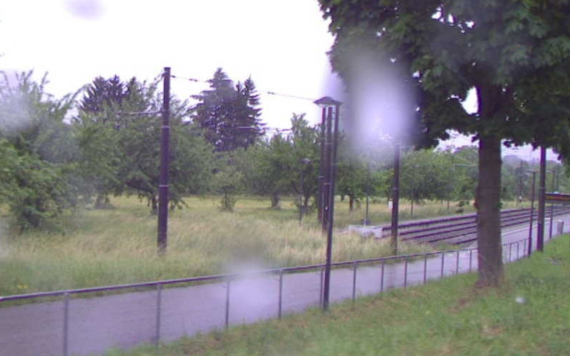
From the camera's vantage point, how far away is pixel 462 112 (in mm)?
9351

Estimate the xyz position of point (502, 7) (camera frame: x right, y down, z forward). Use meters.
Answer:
(2.80, -2.17, 9.99)

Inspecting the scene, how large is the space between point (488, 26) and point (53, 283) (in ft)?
31.3

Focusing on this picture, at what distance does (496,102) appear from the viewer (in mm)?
9952

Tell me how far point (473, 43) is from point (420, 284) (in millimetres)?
13865

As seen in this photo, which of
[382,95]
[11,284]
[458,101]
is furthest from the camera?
[11,284]

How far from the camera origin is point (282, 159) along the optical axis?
56.9 metres

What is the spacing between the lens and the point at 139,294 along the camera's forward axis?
15.1m

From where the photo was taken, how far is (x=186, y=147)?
4049cm

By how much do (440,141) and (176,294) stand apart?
7903mm

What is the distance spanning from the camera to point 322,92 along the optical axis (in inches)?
612

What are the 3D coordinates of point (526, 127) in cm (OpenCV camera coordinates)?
(276, -57, 892)

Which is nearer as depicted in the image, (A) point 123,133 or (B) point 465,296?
(B) point 465,296

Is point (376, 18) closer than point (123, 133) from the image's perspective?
Yes

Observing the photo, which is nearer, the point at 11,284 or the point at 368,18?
the point at 368,18

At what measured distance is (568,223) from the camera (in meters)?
53.9

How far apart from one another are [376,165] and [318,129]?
11.4m

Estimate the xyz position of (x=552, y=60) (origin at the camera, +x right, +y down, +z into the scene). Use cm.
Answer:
(279, -122, 820)

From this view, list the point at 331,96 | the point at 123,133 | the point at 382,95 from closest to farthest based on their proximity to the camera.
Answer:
the point at 382,95 → the point at 331,96 → the point at 123,133

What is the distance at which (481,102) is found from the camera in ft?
33.2

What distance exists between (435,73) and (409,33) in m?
0.54

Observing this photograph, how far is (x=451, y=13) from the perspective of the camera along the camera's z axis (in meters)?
8.35

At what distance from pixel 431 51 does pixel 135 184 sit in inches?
1241
